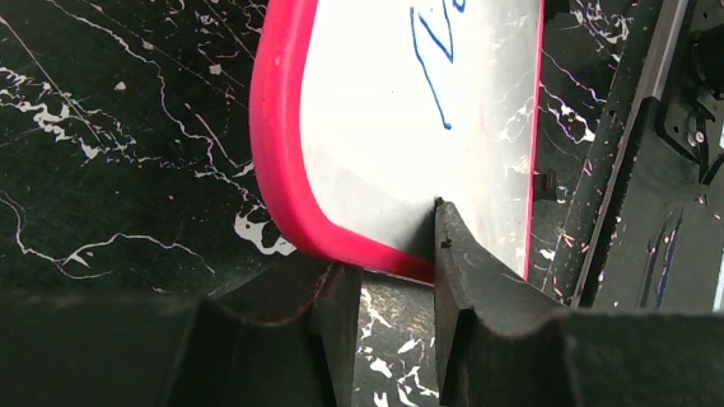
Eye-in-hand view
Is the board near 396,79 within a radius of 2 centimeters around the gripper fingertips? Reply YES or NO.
NO.
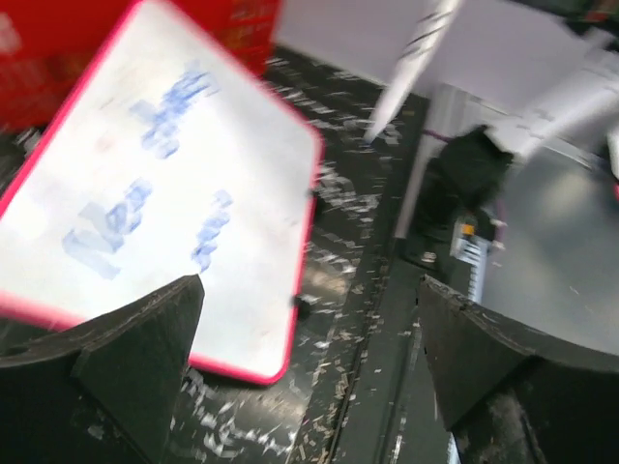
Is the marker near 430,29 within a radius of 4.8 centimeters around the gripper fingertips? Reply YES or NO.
NO.
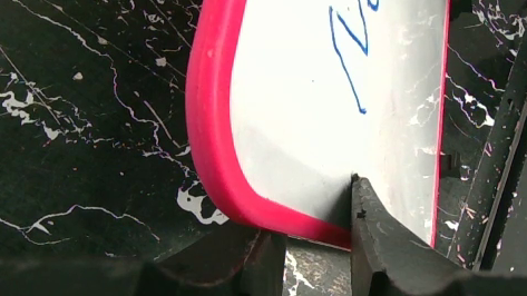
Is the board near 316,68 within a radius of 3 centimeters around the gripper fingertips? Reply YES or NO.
NO.
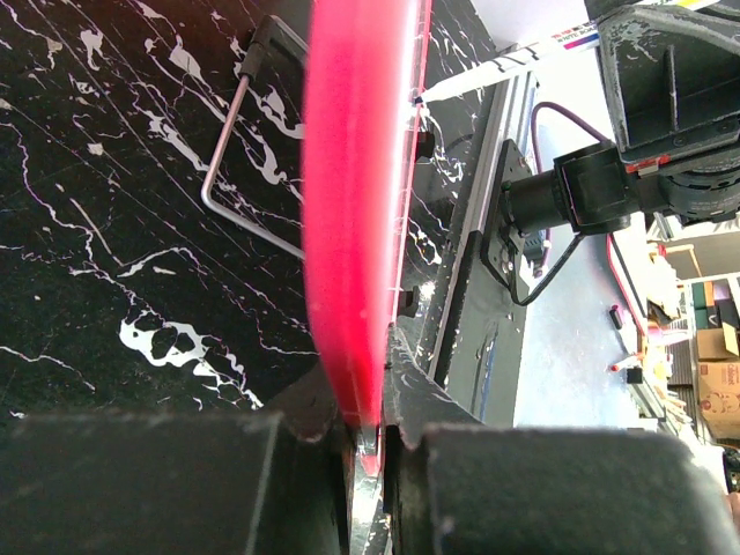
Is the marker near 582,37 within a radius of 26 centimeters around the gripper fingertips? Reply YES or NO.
YES.
